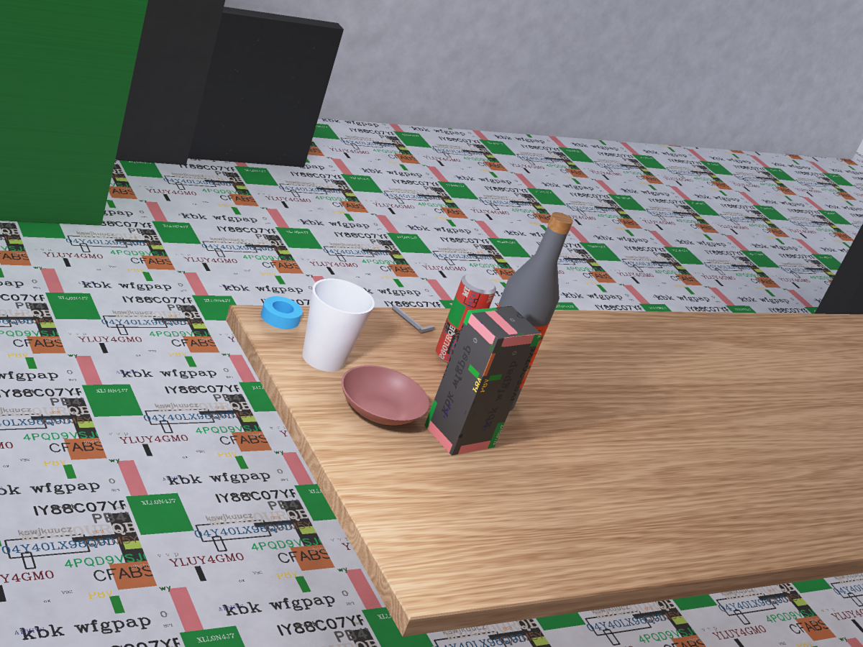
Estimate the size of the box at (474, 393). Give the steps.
Actual size ≈ 21.1 cm
Edges: (450, 453), (511, 306)
Apparent size = √((511 − 450)² + (453 − 306)²) = 159 px
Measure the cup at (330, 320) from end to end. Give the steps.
Actual size ≈ 12.8 cm
Edges: (309, 364), (350, 282)
Apparent size = √((350 − 309)² + (364 − 282)²) = 92 px
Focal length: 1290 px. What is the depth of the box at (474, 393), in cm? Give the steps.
Distance from the camera = focal length × actual size / apparent size = 1290 × 21.1 / 159 = 171.2 cm
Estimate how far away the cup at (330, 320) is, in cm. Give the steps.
Distance from the camera = focal length × actual size / apparent size = 1290 × 12.8 / 92 = 179.5 cm
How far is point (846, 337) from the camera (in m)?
2.454
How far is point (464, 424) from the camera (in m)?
1.696
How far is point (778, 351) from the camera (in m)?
2.309
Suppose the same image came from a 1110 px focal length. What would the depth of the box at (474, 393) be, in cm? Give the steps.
Distance from the camera = focal length × actual size / apparent size = 1110 × 21.1 / 159 = 147.3 cm
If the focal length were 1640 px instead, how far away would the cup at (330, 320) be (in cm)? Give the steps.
Distance from the camera = focal length × actual size / apparent size = 1640 × 12.8 / 92 = 228.2 cm
